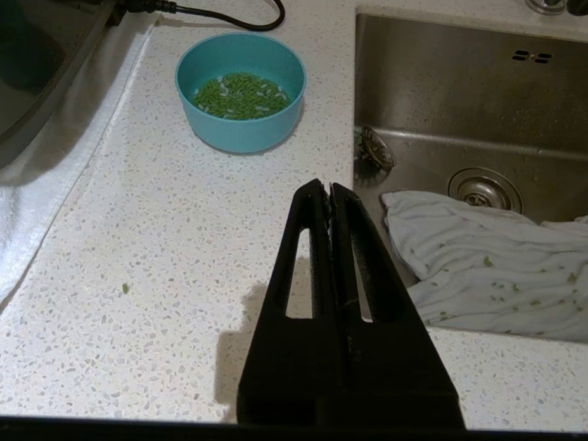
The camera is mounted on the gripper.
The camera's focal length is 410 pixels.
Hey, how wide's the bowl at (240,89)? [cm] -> It measures about 10.6 cm.
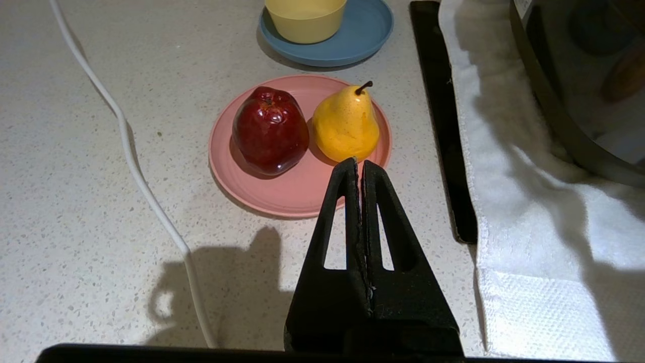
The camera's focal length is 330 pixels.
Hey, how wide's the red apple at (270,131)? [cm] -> It measures about 7.6 cm.
